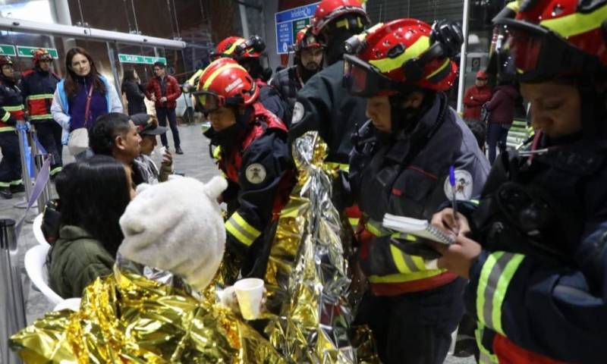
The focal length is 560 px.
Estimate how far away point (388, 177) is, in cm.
152.3
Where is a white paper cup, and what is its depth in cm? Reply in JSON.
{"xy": [250, 296], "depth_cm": 136.8}
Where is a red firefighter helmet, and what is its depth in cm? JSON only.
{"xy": [403, 58], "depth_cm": 147.8}
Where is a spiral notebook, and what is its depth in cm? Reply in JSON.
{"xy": [416, 228], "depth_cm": 106.3}
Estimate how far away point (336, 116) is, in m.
2.019
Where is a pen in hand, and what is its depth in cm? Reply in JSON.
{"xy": [454, 197], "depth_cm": 110.5}
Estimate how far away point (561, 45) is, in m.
1.016
